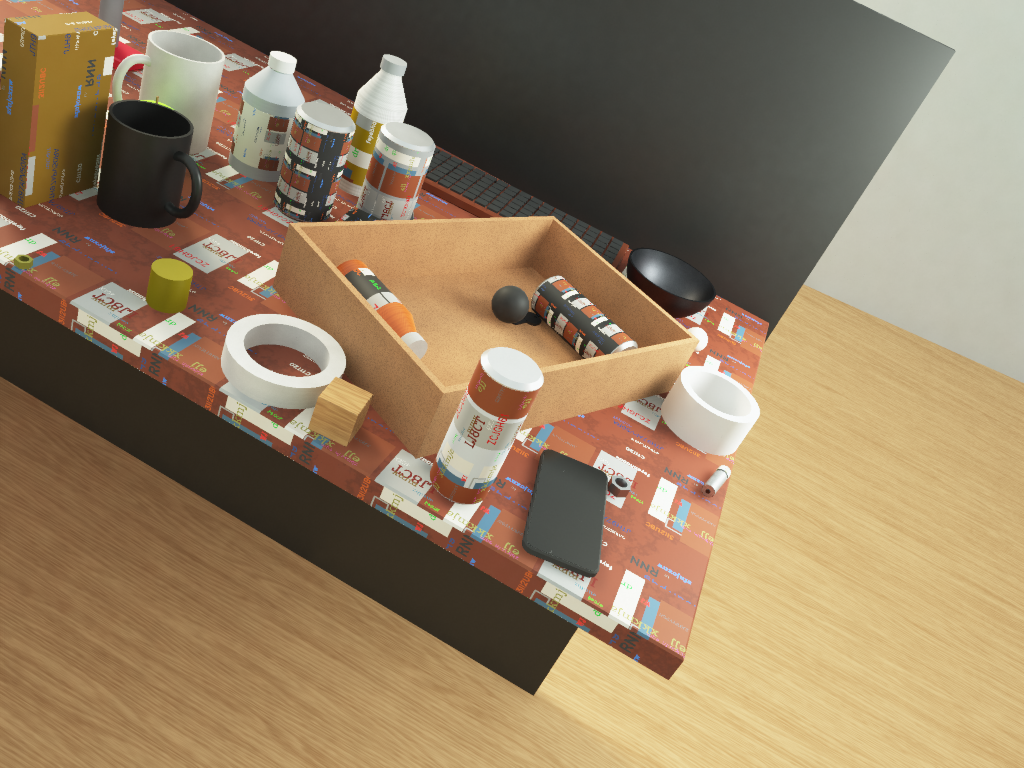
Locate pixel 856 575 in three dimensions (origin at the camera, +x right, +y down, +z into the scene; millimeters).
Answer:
(1004, 558, 2591)

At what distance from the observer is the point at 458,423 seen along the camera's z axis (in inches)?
28.08

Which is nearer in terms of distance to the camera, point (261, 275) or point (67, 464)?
point (261, 275)

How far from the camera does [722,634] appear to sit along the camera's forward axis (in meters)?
2.18

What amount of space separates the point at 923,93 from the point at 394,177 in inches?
26.51

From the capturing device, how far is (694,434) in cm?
95.4

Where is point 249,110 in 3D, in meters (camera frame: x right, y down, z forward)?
(-0.301, -0.314, 1.021)

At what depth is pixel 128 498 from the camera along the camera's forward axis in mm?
1827

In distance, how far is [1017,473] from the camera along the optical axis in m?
3.58

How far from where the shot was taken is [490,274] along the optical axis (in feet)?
3.59

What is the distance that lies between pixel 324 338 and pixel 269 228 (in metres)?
0.23

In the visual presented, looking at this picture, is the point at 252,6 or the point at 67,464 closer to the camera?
the point at 252,6

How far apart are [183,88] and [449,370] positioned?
1.485 feet

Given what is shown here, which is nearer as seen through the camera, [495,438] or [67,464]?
[495,438]

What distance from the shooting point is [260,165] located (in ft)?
3.46

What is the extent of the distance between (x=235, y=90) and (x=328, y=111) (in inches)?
13.22

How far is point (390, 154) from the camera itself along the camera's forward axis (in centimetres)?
101.0

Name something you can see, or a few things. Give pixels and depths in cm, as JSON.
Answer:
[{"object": "box", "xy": [53, 104], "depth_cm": 81.0}, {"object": "bottle", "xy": [266, 119], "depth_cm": 102.2}]
